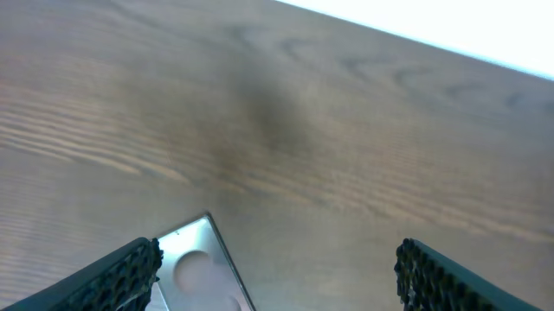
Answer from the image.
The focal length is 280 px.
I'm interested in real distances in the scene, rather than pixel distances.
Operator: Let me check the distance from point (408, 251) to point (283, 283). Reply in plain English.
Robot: Somewhere around 27.5 cm.
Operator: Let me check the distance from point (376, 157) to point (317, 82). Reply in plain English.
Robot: Somewhere around 15.0 cm.
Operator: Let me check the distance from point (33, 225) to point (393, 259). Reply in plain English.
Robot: Somewhere around 42.8 cm.
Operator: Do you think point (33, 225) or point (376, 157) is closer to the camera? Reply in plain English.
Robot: Looks like point (33, 225).
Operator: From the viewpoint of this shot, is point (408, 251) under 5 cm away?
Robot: no
